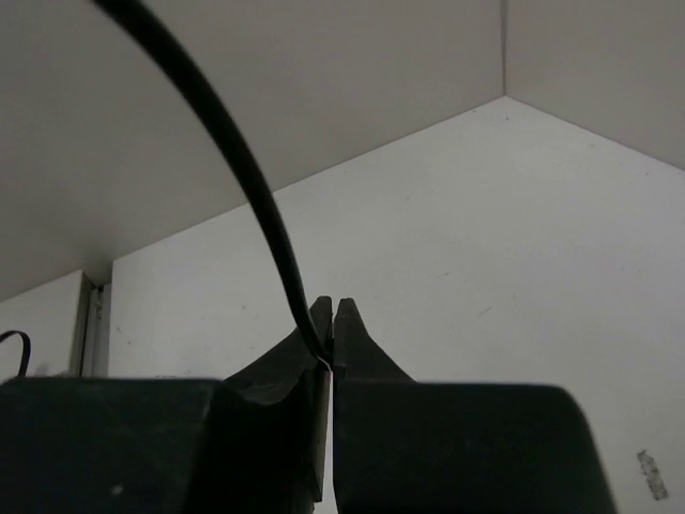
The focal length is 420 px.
farther from camera: point (138, 360) or point (328, 322)?
(a) point (328, 322)
(b) point (138, 360)
-> b
What's the range from the camera to point (442, 51)?
(a) 30.4 cm
(b) 136.1 cm
(c) 64.4 cm
-> c
Give me the depth of point (395, 327).
(a) 62.0 cm
(b) 41.7 cm
-> b
What's the 3D distance point (442, 51) to point (285, 321)?
(a) 81.7 cm
(b) 16.4 cm
(c) 47.8 cm
(d) 28.0 cm
-> c
Hey, which is nearer the camera, point (194, 210) or point (285, 321)?
(a) point (194, 210)
(b) point (285, 321)
-> b
What is the distance between the camera and point (633, 412)?
(a) 5.6 cm
(b) 17.6 cm
(c) 9.9 cm
(d) 31.2 cm
-> d
